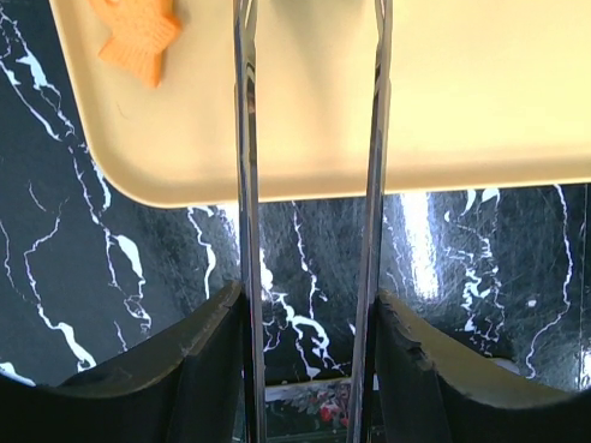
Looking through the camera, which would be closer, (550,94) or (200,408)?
(200,408)

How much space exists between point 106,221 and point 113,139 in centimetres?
4.8

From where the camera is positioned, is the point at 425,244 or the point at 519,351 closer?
the point at 425,244

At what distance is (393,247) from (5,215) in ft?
0.69

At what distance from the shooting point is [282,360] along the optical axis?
28.4cm

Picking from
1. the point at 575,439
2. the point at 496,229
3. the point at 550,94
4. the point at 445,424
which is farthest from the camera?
the point at 496,229

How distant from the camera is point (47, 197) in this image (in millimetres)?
253

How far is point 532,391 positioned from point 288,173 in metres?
0.18

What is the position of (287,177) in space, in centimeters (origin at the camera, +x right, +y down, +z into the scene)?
(-0.4, -2.2, 23.6)

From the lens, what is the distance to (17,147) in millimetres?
243

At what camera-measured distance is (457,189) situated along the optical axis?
0.22 m

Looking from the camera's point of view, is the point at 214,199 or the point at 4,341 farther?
the point at 4,341

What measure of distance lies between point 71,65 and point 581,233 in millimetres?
265

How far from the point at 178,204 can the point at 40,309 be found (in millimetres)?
120

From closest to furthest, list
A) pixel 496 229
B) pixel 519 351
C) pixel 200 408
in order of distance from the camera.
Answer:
1. pixel 200 408
2. pixel 496 229
3. pixel 519 351

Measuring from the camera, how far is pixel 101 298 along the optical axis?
0.901 feet

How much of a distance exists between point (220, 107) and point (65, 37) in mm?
71

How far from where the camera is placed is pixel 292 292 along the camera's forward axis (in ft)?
0.87

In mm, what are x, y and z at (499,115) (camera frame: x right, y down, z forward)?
(97, -50, 220)

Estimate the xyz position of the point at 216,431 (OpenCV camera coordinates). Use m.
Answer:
(-0.018, 0.048, 0.105)

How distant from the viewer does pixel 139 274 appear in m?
0.27

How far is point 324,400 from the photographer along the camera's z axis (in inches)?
10.52

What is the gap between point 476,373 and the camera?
0.08m
